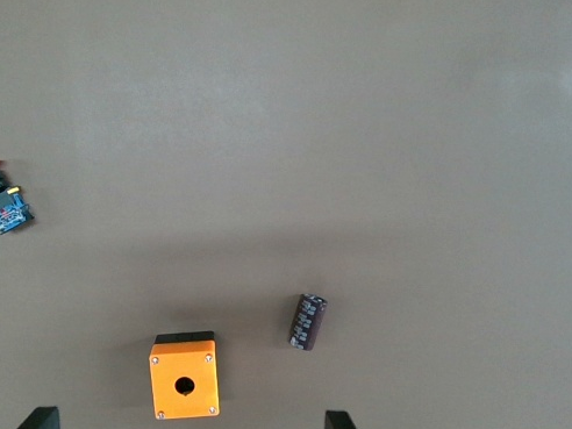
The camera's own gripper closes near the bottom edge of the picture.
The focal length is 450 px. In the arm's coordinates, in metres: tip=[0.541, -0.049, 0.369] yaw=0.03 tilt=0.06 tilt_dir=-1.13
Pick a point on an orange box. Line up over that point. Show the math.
Orange box: at (185, 378)
Going straight down, the gripper lands at: (206, 254)
Offset right in the image ≈ -0.026 m
Offset up in the image ≈ -0.134 m
Image right, in the arm's axes = (cos(yaw), sin(yaw)) = (cos(0.03), sin(0.03)) = (1.000, 0.030)
Image up, in the arm's axes = (-sin(yaw), cos(yaw)) = (-0.030, 1.000)
Move = offset right × image right + offset up × image up = -0.026 × (1.000, 0.030) + (-0.134) × (-0.030, 1.000) = (-0.022, -0.135) m
New position = tip + move = (0.541, -0.049) + (-0.022, -0.135) = (0.519, -0.184) m
Distance to move = √((-0.022)² + (-0.135)²) = 0.137 m
Already lined up (within 0.02 m)? 0.137 ≥ 0.02, so no
